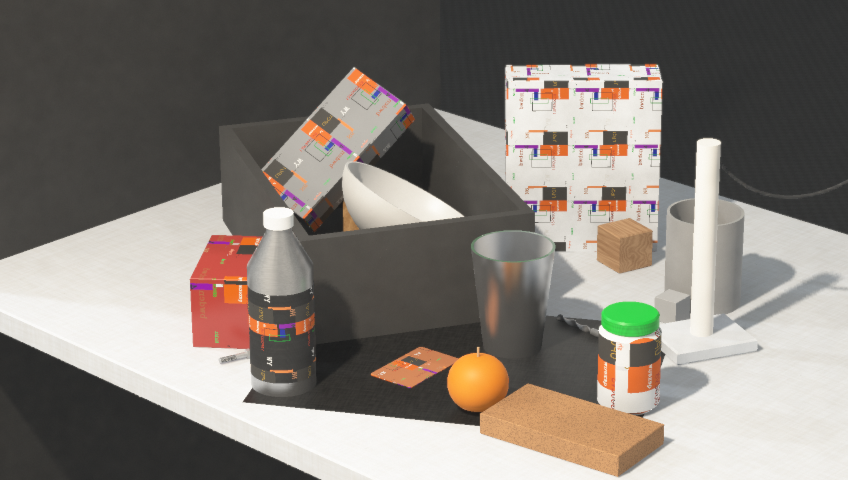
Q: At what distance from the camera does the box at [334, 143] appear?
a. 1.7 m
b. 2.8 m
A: b.
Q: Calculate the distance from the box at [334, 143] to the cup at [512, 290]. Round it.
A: 0.4 m
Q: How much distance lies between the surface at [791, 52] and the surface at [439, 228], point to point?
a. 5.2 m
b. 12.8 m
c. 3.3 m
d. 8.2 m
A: c.
